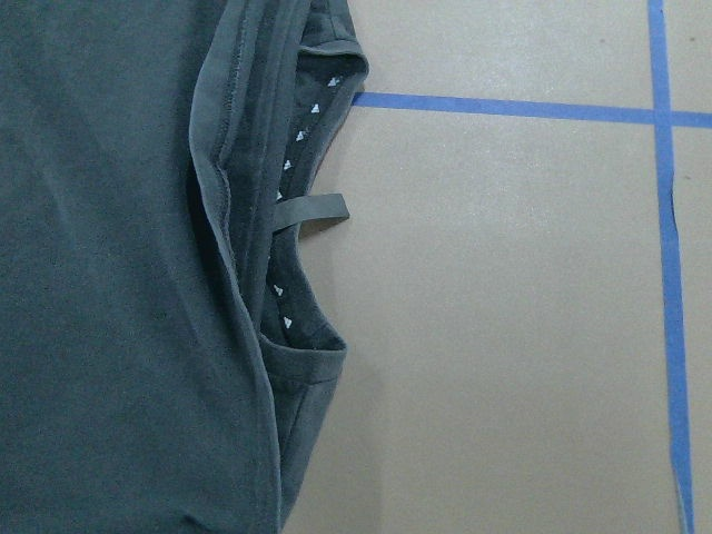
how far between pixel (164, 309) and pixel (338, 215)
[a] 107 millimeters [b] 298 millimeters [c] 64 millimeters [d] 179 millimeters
a
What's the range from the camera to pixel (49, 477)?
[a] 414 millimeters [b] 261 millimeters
b
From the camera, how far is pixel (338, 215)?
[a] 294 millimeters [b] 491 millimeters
a
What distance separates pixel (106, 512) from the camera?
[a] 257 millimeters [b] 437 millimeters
a
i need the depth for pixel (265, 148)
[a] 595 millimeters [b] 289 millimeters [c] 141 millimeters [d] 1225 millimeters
b
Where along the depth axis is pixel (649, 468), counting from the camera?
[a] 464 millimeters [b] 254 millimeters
b
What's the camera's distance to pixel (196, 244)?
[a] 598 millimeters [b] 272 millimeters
b
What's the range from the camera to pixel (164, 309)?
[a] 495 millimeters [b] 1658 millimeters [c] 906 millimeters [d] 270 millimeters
d
